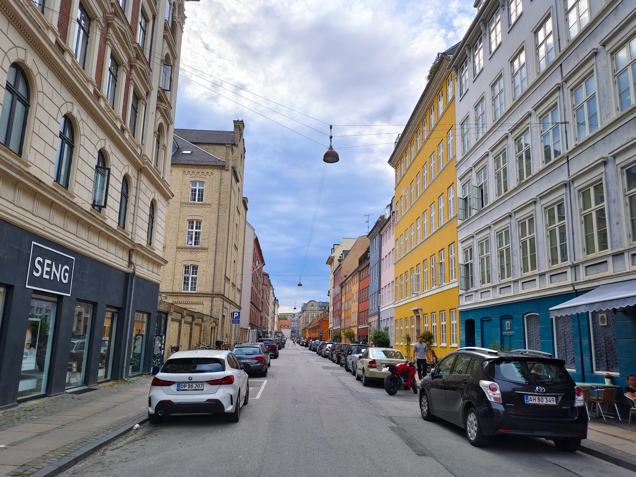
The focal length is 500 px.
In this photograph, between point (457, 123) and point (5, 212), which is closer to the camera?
point (5, 212)

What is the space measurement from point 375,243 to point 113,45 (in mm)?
41760

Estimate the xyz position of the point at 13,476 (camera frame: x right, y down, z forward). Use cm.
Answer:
(-361, 281, 585)

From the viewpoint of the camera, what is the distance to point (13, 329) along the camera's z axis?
1046 cm

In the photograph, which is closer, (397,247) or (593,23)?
(593,23)

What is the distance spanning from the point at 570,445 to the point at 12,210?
1138 cm

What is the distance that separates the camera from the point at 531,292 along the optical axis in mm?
17132

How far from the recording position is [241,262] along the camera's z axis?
203 ft

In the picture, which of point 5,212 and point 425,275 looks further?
point 425,275

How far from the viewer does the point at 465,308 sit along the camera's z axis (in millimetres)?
24041

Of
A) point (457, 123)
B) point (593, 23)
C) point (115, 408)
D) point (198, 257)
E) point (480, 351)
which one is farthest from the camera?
point (198, 257)

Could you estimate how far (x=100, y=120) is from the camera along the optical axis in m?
15.0

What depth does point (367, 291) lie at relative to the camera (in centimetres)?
6039

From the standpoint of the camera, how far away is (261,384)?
1859 centimetres

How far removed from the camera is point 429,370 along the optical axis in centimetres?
2139

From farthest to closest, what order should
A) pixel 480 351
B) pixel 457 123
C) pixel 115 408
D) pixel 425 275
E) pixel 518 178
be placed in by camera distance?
pixel 425 275, pixel 457 123, pixel 518 178, pixel 115 408, pixel 480 351

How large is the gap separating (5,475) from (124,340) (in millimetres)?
12165

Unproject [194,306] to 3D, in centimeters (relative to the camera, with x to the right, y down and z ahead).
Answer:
(-1024, 566, 4109)

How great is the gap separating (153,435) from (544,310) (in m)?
12.7

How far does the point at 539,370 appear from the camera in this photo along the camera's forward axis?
27.4 feet

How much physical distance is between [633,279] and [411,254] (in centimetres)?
2497

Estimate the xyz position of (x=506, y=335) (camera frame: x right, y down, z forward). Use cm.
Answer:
(734, 378, 1935)

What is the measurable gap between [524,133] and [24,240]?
16.6 metres
